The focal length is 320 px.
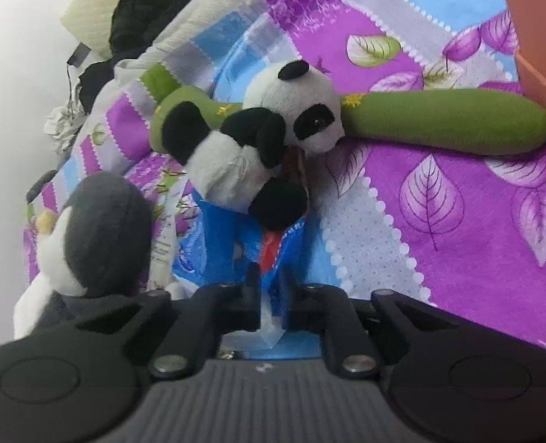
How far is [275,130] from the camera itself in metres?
0.171

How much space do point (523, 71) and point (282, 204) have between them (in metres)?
0.159

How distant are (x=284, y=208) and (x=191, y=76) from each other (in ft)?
1.060

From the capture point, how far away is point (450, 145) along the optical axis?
15.1cm

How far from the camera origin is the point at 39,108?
4.736 feet

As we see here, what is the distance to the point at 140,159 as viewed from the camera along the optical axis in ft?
1.546

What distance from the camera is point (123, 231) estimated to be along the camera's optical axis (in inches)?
11.34

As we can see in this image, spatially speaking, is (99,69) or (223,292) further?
(99,69)

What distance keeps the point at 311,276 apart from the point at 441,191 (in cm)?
8.8

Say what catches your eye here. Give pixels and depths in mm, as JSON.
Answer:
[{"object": "penguin plush", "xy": [96, 238], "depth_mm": 270}, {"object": "green plush", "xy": [447, 121], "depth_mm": 146}, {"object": "blue wipes pack", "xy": [217, 247], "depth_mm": 186}, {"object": "panda plush", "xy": [261, 143], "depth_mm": 176}]

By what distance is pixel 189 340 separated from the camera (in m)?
0.073

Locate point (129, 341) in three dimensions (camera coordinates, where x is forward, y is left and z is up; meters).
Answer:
(0.069, 0.034, -0.030)

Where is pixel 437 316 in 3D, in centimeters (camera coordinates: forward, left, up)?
(7.9, -4.6, -2.7)

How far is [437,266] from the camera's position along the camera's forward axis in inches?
5.61

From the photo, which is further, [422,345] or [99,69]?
[99,69]

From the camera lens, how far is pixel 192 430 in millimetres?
45

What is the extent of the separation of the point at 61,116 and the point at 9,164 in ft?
1.288

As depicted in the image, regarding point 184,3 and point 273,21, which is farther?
point 184,3
